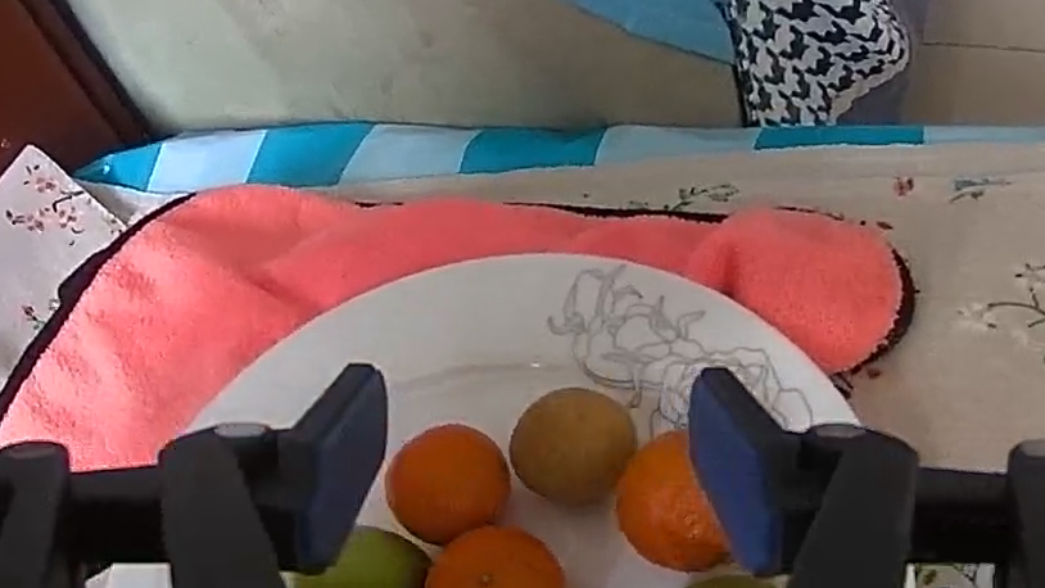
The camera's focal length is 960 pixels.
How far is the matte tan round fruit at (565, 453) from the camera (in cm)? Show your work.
Actual size ≈ 2.7 cm
Edges: (542, 495), (601, 393)
Size in the image = √((601 - 542)² + (495 - 393)²) = 118 px
Depth = focal length · actual size / size in the image = 960 · 2.7 / 118 = 22.0 cm
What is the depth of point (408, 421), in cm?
24.8
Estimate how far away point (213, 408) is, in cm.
25.9
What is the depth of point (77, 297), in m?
0.31
